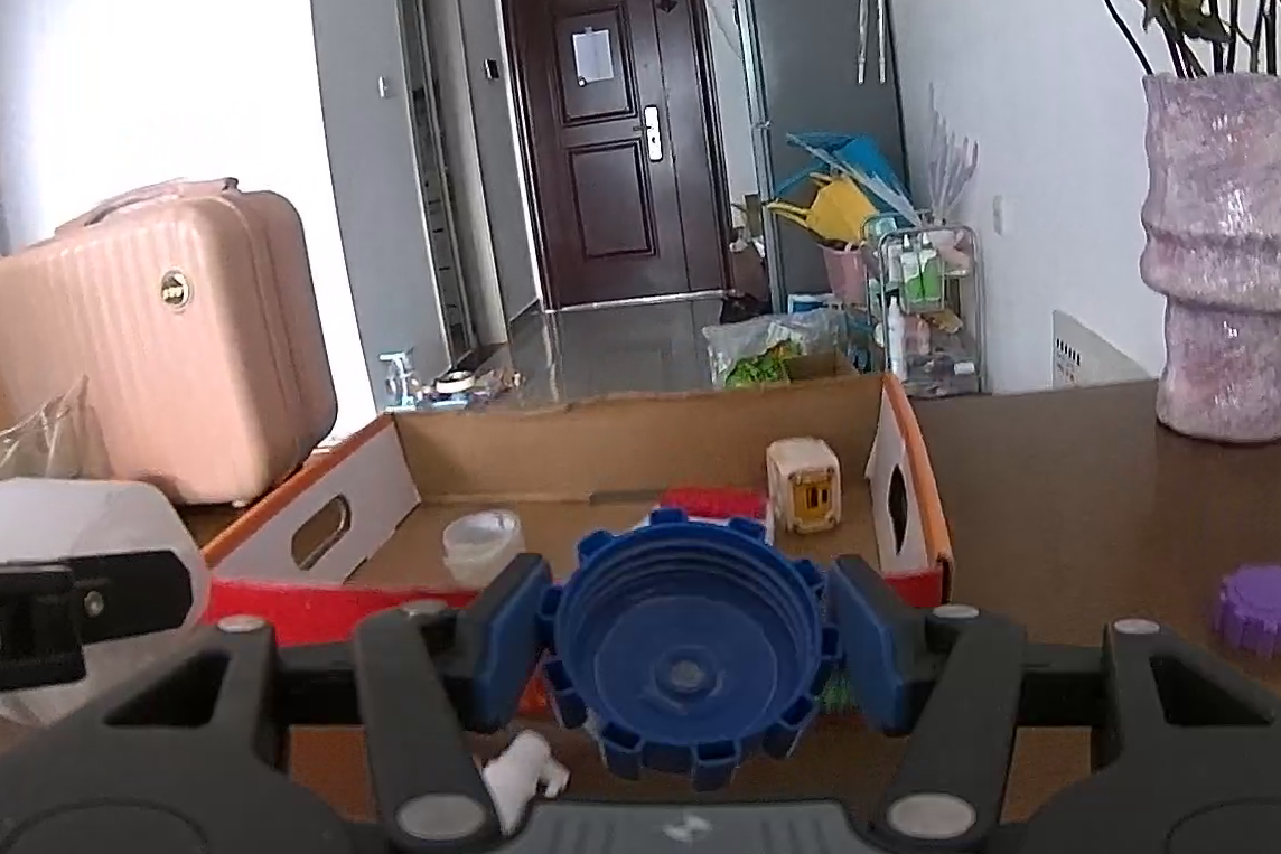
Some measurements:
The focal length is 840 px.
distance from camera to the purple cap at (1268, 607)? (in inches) approx. 11.1 in
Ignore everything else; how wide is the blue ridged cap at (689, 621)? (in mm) approx. 42 mm
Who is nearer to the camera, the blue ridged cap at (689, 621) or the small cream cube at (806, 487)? the blue ridged cap
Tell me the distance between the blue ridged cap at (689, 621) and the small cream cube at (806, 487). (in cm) approx. 31.4 cm
